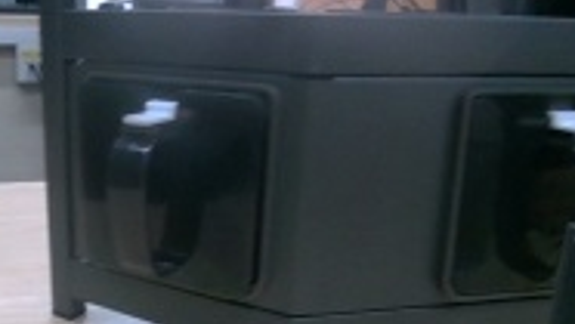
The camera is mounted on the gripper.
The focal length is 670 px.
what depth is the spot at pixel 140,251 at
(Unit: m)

0.217 metres

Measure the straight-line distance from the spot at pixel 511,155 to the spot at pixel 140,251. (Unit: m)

0.130 metres

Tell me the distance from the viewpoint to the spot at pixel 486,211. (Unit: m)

0.251 metres

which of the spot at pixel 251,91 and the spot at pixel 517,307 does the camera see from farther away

the spot at pixel 517,307

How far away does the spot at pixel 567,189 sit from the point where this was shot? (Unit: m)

0.243 metres

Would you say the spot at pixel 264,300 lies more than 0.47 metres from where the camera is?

no

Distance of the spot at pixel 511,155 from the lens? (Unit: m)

0.248 metres

